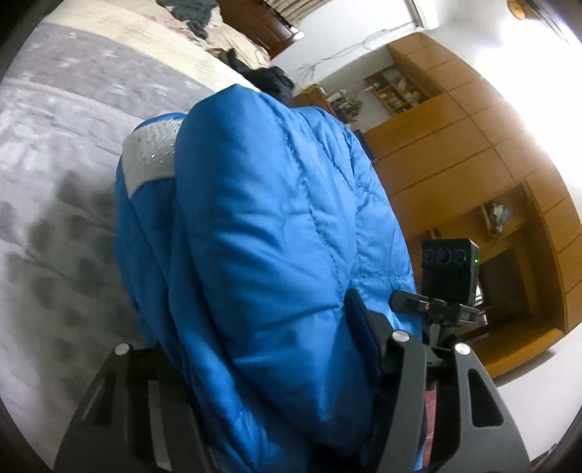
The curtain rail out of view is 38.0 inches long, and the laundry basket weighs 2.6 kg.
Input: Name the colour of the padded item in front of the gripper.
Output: The padded item is blue.
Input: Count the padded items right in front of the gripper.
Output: There is one padded item.
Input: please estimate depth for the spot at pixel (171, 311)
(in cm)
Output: about 6.1 cm
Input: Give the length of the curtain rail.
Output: 38.0 inches
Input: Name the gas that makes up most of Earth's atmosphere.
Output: Nitrogen
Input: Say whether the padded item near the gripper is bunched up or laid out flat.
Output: It is bunched up.
